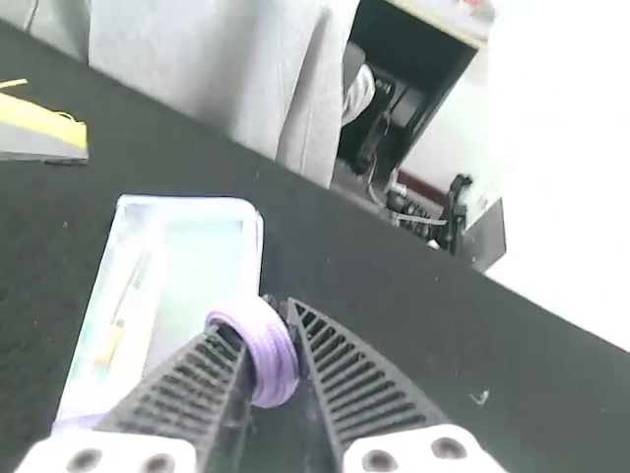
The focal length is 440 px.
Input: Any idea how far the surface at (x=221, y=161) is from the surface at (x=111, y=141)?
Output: 112 mm
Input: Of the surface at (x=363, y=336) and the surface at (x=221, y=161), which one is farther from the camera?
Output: the surface at (x=221, y=161)
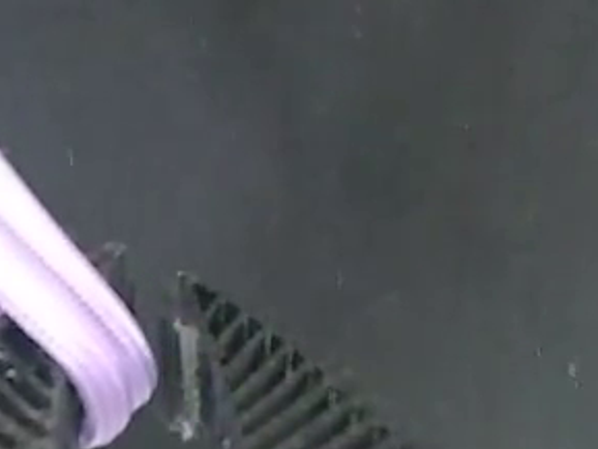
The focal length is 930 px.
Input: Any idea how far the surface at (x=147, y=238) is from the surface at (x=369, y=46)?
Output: 84 mm
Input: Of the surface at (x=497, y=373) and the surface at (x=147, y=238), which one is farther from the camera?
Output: the surface at (x=497, y=373)
